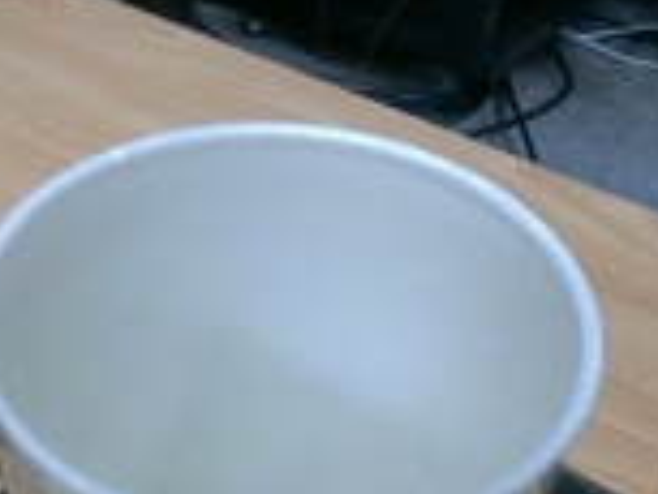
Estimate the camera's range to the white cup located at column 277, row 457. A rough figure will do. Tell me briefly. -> Approximately 16 centimeters.
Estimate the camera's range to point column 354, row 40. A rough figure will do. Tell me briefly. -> Approximately 152 centimeters.
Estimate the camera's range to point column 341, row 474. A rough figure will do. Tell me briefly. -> Approximately 16 centimeters.
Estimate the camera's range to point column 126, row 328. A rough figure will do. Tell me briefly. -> Approximately 14 centimeters.
